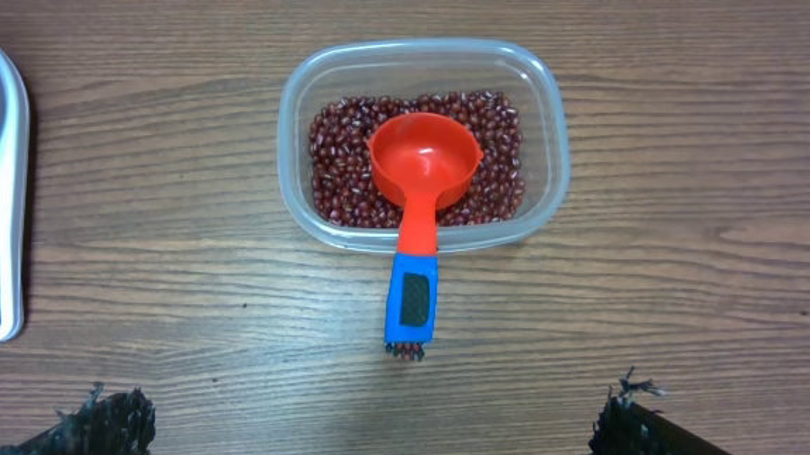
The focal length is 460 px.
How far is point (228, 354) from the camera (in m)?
0.299
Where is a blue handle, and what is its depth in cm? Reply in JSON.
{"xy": [412, 289], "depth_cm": 21.9}
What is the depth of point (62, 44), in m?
0.331
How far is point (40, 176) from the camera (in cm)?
31.4
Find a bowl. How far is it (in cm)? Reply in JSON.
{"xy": [407, 68], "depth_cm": 27.0}
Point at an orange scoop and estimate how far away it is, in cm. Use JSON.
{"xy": [424, 147], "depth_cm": 29.4}
